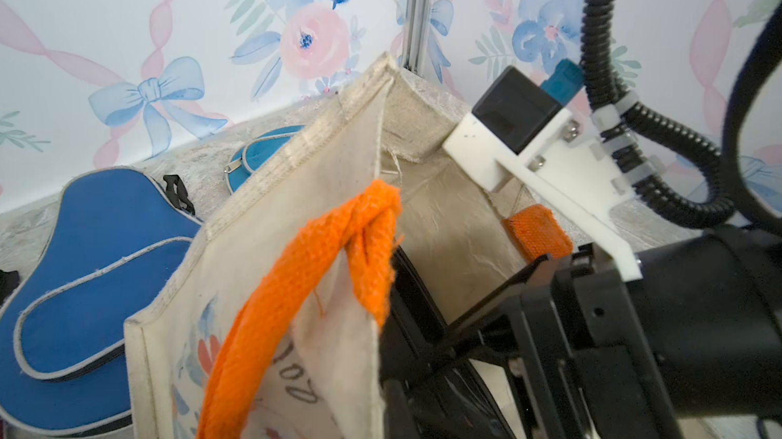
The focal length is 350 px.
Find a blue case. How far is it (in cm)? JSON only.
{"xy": [51, 355], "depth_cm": 27.1}
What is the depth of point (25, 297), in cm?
30.1
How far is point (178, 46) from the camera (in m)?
0.472
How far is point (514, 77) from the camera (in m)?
0.149
